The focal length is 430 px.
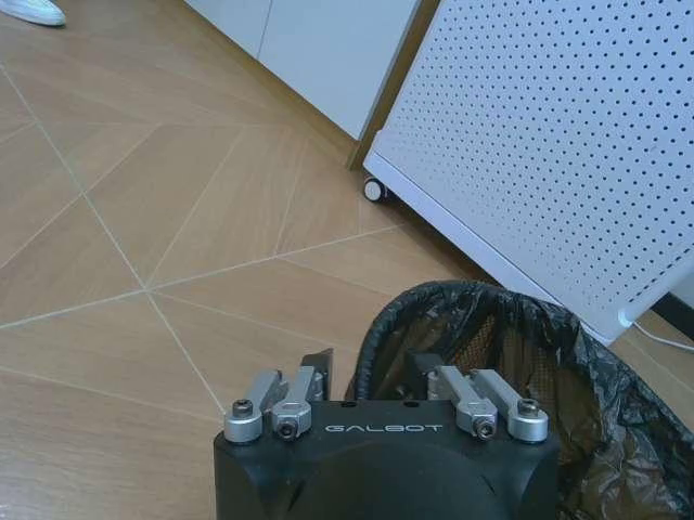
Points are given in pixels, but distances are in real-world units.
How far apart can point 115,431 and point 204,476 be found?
3.55 inches

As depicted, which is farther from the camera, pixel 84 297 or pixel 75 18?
pixel 75 18

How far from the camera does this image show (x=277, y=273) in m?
0.63

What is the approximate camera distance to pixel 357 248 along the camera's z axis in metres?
0.76

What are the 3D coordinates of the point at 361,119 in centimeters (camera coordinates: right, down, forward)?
(2.6, -31.2, 90.2)

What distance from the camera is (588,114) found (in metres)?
0.60

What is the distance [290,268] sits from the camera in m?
0.65

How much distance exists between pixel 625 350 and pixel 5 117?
1.17 metres

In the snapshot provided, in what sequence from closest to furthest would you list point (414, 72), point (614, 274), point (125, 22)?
1. point (614, 274)
2. point (414, 72)
3. point (125, 22)

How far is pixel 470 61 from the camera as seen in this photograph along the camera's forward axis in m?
0.69

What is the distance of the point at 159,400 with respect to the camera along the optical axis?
42.3cm

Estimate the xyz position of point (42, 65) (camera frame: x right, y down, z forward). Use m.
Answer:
(-0.586, -0.387, 0.810)

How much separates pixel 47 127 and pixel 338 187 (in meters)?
0.51

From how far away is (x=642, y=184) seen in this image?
0.57 meters

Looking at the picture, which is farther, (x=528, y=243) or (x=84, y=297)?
(x=528, y=243)

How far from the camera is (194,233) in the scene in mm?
623

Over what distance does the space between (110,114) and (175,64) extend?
0.36 m
